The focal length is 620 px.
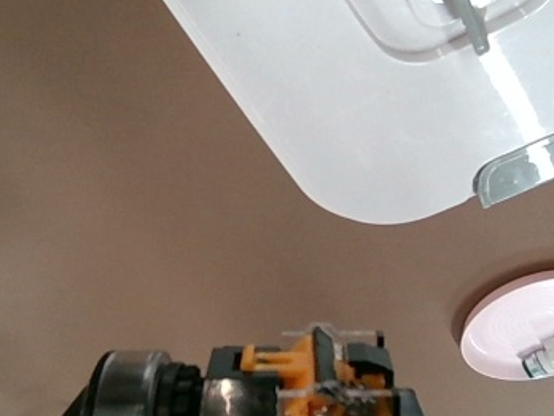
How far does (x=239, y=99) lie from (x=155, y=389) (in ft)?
0.648

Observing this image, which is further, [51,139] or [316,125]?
[51,139]

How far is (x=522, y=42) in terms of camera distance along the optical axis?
0.288 m

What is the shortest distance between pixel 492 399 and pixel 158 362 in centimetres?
74.9

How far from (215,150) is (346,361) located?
15.31 inches

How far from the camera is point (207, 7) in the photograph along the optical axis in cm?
27.4

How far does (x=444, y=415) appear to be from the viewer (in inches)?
32.05

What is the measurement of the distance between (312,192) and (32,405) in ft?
1.898

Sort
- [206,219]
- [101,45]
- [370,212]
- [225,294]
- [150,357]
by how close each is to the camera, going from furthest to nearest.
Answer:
[225,294] > [206,219] > [101,45] > [370,212] > [150,357]

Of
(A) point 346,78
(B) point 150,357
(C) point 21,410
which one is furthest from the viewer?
(C) point 21,410

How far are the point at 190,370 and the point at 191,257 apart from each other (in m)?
0.457

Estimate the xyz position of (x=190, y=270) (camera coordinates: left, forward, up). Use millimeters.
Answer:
(85, 607, -61)

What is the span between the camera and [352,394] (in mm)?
131

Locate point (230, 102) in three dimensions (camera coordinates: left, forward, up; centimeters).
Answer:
(3.6, 48.1, 8.2)

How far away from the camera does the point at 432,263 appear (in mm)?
615

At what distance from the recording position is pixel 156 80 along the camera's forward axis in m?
0.466

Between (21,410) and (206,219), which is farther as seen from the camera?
(21,410)

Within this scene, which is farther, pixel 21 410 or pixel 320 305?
pixel 21 410

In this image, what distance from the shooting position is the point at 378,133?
0.321 meters

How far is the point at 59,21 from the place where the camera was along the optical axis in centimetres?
43.3

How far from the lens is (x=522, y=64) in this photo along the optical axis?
0.295 m

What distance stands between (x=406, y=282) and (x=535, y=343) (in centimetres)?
19.3

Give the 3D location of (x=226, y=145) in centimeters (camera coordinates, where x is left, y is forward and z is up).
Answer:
(4.1, 51.0, 5.1)
